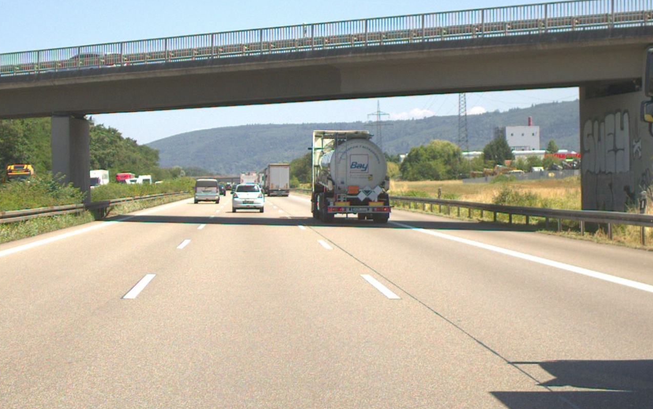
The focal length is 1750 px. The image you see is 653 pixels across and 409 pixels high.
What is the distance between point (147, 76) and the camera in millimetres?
70135

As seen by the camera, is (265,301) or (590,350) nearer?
(590,350)

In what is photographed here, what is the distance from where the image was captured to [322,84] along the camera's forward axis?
219 feet

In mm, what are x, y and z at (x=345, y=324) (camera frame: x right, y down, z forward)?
(206, 1286, 18948)

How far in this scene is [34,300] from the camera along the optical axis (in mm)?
22162

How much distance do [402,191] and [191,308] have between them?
45.7 m

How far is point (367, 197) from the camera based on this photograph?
224 feet

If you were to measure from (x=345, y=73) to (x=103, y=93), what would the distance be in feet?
44.2

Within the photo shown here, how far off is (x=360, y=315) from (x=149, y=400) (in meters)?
8.17

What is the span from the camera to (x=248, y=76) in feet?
227

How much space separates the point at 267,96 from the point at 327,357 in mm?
53790

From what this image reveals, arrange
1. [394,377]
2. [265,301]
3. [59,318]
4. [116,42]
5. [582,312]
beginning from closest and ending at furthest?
[394,377] → [59,318] → [582,312] → [265,301] → [116,42]

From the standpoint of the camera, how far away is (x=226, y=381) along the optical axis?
1347 cm

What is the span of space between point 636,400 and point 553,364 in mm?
2353

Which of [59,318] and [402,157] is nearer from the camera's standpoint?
[59,318]

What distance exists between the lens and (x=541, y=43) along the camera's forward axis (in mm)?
58385

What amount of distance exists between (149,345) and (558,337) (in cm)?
415

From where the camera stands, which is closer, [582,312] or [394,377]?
[394,377]

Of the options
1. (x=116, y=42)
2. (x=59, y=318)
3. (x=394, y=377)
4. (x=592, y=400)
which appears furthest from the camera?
(x=116, y=42)

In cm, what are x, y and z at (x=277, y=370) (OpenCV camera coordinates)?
(-40, 134, 1423)

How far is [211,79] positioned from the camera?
231ft

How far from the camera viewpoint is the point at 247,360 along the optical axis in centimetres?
1514

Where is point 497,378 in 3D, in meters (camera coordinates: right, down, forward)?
(1.35, 1.35, 13.83)
